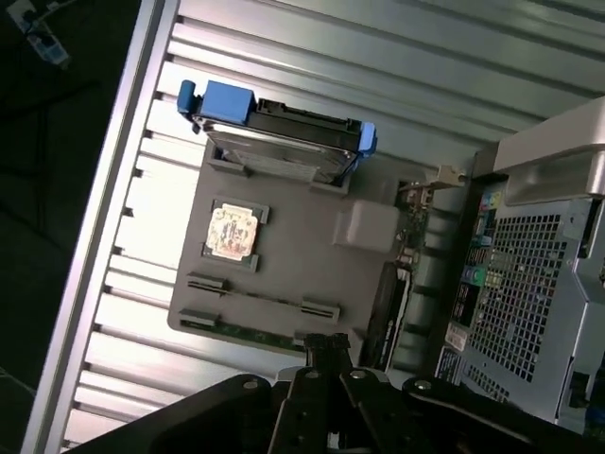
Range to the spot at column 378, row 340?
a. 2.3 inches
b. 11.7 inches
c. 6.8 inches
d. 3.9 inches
b

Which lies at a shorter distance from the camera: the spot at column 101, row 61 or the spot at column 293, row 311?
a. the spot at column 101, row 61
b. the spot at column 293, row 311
b

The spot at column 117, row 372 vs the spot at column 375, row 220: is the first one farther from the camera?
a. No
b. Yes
b

